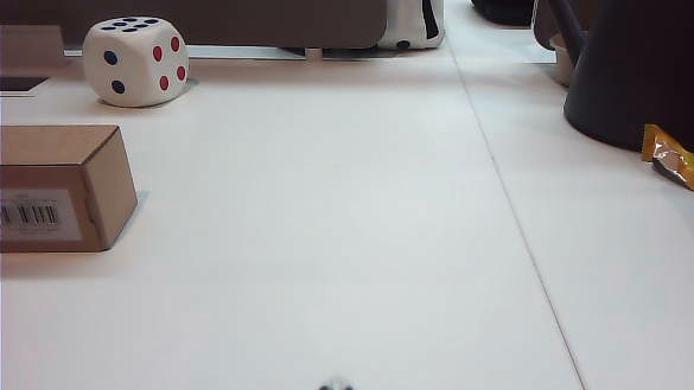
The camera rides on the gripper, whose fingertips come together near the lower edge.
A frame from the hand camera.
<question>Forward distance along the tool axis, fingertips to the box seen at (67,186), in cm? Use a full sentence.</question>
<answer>The axial distance from the jaws to the box seen at (67,186) is 23 centimeters.</answer>
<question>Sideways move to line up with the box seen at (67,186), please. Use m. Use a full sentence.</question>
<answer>Lining my fingers up with the box seen at (67,186) takes a sideways move of 0.20 meters left.</answer>
